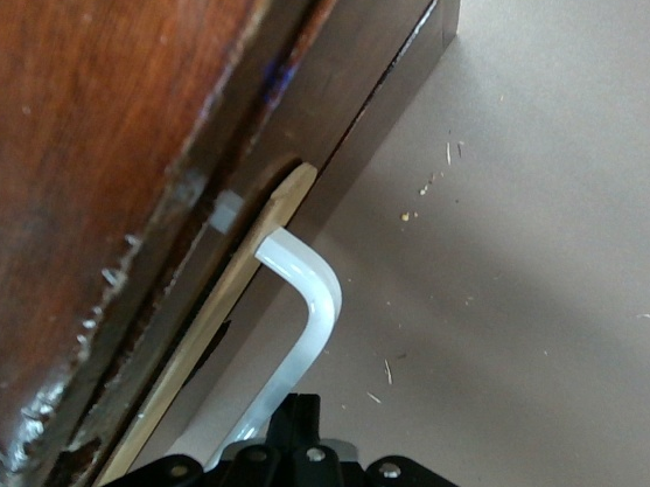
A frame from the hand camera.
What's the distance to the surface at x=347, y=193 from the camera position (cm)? Its depth is about 27.4cm.
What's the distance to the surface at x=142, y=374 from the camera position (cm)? Its depth is about 11.4cm.
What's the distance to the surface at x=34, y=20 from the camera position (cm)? Its depth is about 6.6cm.
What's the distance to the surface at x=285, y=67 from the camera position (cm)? Its depth is about 6.8cm.
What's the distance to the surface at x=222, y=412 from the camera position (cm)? Its depth is about 33.8cm.
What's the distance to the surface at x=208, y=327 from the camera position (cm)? Its depth is about 14.5cm.
